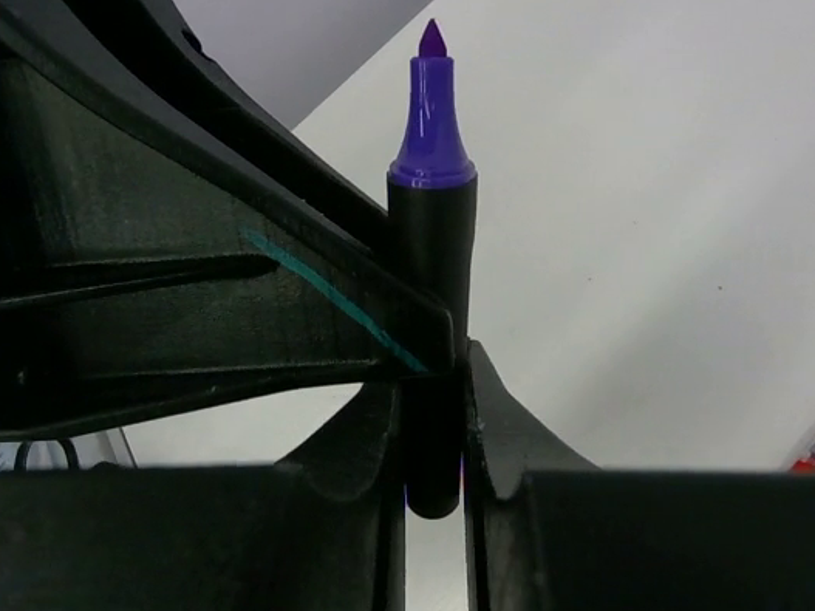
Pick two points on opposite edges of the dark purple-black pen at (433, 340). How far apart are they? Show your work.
Real span ≈ 10.0 cm
Opposite edges: (433, 20), (433, 517)
Apparent span = 517 − 20 = 497 px
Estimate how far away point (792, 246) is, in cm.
34.9
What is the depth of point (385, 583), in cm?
6.5
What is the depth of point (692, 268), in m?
0.366
